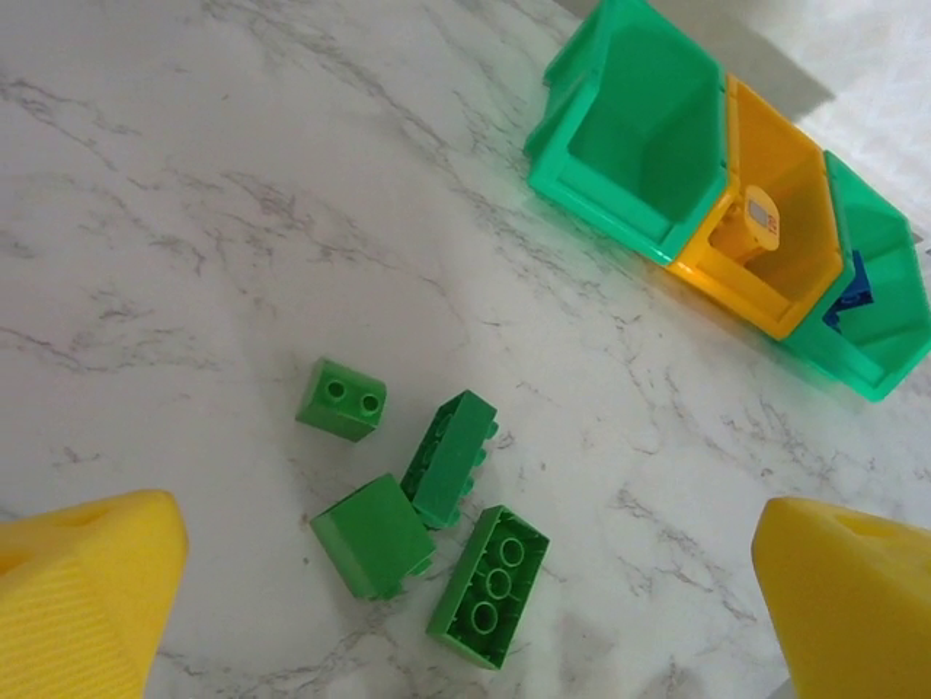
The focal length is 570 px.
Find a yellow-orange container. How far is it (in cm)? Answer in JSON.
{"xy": [783, 185], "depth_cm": 49.8}
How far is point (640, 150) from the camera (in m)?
0.489
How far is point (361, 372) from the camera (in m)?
0.288
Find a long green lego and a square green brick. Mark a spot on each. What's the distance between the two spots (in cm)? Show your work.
Long green lego: pixel (438, 481), depth ≈ 25.2 cm
Square green brick: pixel (344, 401), depth ≈ 24.5 cm
Gap in the image plane ≈ 5.4 cm
Depth gap = 25.2 − 24.5 = 0.7 cm
Distance = √(gap in the image plane² + depth gap²) = √(5.4² + 0.7²) = 5.4 cm
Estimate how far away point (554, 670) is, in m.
0.277
